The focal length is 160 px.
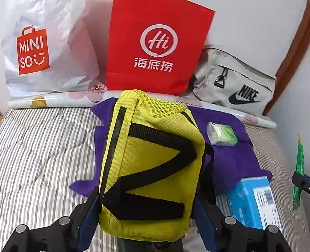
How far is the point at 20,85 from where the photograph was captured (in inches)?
10.62

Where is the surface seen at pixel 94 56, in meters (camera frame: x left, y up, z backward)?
(0.145, 0.175, -0.344)

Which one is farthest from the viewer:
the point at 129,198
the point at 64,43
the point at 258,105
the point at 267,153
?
the point at 258,105

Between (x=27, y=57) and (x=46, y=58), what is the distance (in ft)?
0.161

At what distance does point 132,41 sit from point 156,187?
33.6 cm

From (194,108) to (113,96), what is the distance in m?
0.198

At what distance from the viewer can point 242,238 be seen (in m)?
0.052

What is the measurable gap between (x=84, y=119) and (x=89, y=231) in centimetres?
29.4

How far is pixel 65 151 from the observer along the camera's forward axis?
0.262 m

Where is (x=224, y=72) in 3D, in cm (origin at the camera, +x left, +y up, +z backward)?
(-20.4, 16.2, -41.9)

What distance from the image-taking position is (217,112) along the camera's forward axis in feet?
1.339

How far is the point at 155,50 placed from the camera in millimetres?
350

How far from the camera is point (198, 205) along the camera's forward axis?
0.087 metres

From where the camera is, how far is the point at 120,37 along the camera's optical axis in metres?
0.315

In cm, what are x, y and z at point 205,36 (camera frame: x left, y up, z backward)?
(-12.4, 22.4, -33.3)

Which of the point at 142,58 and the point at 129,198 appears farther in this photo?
the point at 142,58

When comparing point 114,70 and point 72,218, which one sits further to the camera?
point 114,70

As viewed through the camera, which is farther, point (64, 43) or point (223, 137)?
point (223, 137)

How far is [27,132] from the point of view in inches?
10.33

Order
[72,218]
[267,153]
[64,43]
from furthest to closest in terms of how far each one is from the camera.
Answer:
[267,153] → [64,43] → [72,218]

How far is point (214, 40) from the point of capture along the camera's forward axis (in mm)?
459

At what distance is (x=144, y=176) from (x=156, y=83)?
361 mm

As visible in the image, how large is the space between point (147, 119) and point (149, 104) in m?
0.012
